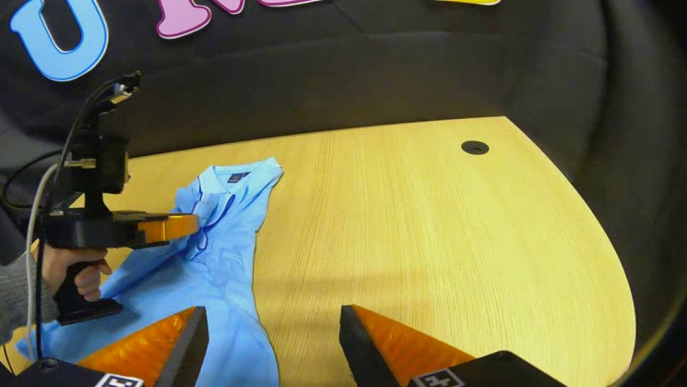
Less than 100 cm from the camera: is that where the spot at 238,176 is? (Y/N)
Y.
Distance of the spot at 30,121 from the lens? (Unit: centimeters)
45.4 cm.
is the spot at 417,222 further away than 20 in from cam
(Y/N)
N.
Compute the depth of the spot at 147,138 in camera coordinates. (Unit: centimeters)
61.9 cm.
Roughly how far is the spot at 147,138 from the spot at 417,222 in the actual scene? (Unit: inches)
26.3 in.
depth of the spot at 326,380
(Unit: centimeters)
21.9 cm.
